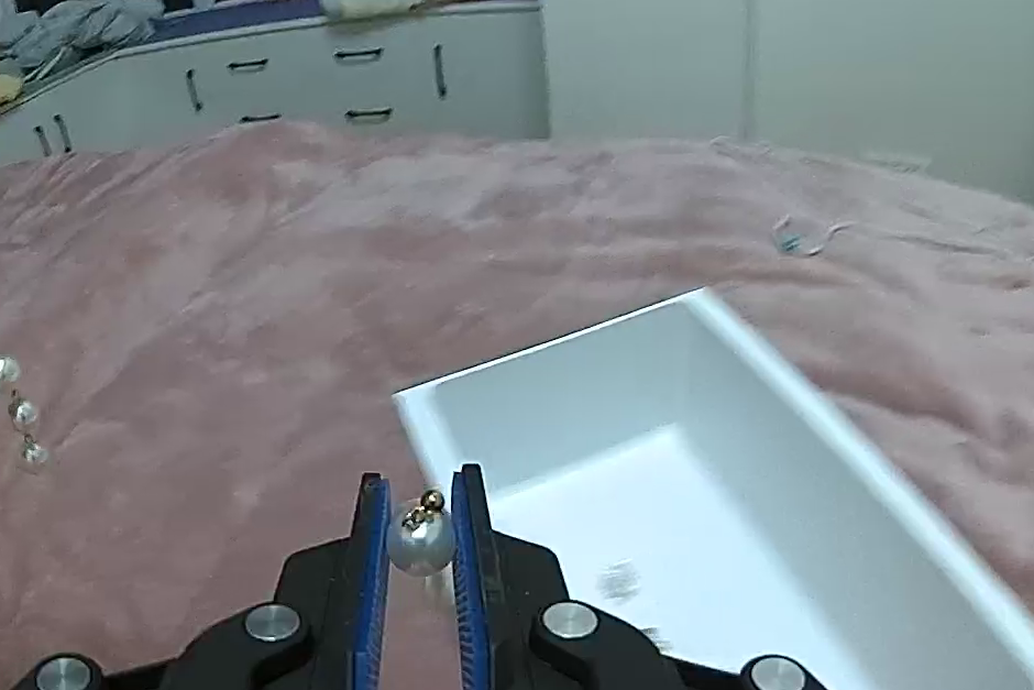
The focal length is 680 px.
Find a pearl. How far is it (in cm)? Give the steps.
Position in the image: (420, 537)
Edges: (420, 505), (420, 576)
Span in pixels = 576 - 505 = 71 px
True span ≈ 1.3 cm
Depth = focal length * true span / span in pixels = 680 * 1.3 / 71 = 12.5 cm
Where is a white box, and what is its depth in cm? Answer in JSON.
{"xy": [701, 497], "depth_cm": 36.5}
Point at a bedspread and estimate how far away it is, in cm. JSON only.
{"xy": [212, 314], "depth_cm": 55.3}
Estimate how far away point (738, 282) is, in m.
0.500
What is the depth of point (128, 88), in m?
1.971
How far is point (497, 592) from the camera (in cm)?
8.5
